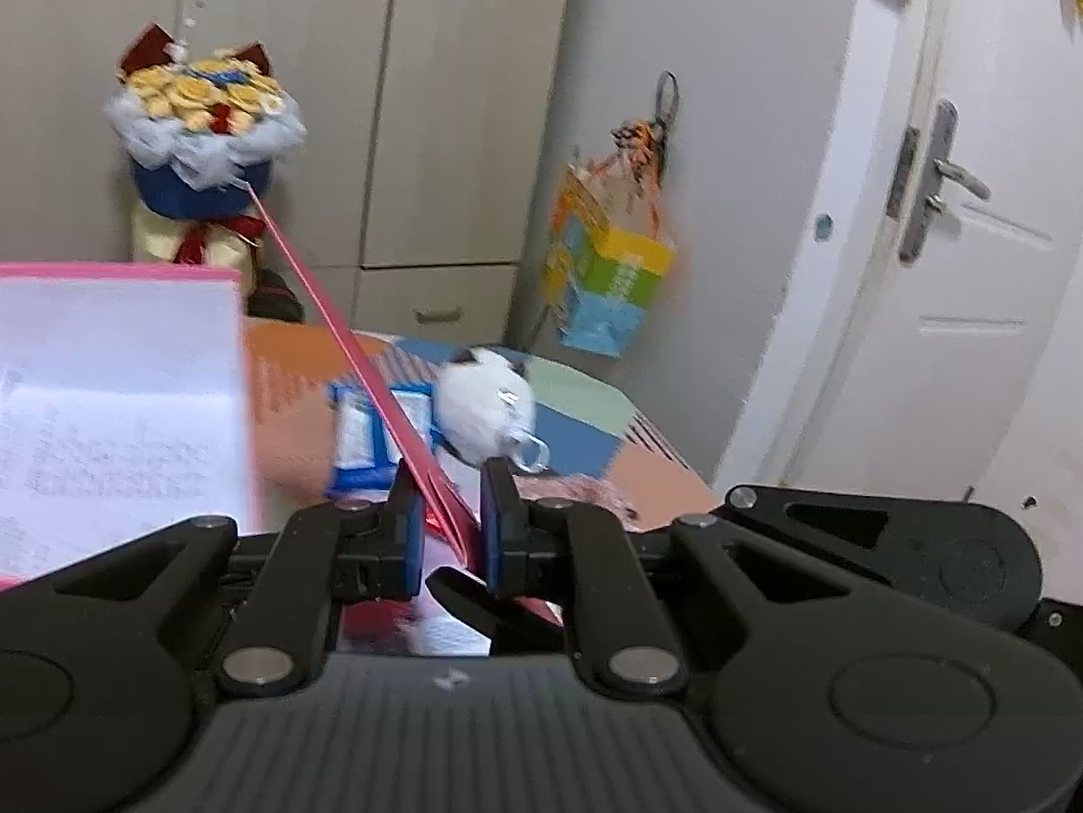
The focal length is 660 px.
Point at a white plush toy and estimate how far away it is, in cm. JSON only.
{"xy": [485, 407], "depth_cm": 45.7}
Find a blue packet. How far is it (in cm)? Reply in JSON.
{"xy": [368, 455], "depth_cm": 43.3}
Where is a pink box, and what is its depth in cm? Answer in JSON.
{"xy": [64, 410], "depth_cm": 43.2}
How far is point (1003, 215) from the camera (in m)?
0.78
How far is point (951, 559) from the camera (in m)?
0.12
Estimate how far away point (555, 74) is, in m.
1.26
